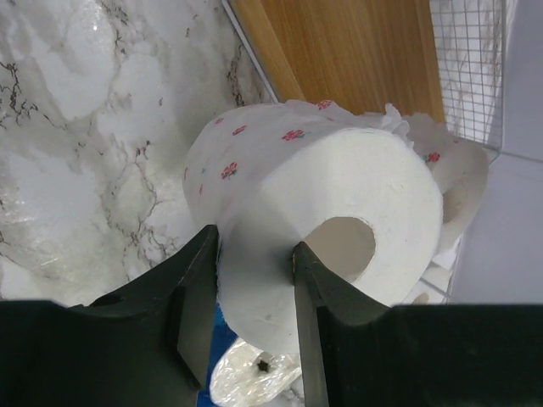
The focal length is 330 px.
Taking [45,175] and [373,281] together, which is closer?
[373,281]

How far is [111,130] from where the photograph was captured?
244mm

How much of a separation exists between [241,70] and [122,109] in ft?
0.327

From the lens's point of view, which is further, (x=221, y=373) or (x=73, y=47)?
(x=221, y=373)

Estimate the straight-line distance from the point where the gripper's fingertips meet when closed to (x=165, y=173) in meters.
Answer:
0.162

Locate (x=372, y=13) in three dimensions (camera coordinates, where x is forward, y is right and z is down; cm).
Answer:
(30.2, 9.1, -17.9)

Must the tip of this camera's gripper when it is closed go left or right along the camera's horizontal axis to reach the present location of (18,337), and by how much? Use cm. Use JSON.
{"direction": "left", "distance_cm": 1.9}

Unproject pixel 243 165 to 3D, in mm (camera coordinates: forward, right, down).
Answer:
(144, -13, -18)

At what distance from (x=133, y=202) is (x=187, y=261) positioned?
0.627 feet

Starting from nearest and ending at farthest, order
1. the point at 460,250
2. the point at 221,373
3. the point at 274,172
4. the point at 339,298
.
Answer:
the point at 339,298
the point at 274,172
the point at 221,373
the point at 460,250

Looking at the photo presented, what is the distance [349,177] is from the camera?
0.437 ft

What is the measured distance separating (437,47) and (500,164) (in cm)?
26.8

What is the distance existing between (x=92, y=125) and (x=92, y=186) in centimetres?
4.6

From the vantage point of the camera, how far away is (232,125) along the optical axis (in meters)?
0.191

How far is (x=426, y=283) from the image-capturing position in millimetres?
364

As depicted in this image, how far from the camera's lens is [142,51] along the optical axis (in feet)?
0.763

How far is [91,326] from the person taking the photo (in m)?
0.044

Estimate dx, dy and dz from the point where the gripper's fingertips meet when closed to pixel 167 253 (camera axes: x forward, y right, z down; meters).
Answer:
(0.163, -0.093, 0.024)

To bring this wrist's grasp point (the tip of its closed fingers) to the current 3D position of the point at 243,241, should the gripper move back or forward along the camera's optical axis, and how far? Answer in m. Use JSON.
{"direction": "back", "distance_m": 0.021}

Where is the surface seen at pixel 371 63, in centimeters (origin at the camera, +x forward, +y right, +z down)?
(32.5, 9.6, -14.2)

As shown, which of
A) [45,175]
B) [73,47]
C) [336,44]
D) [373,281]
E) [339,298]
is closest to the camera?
[339,298]

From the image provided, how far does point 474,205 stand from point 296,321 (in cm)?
25.0

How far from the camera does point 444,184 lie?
0.269 meters

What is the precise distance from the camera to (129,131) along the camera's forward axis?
251mm

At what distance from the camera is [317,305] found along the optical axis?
7.7cm

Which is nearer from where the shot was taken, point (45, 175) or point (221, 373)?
point (45, 175)

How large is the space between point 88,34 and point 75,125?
6.1 centimetres
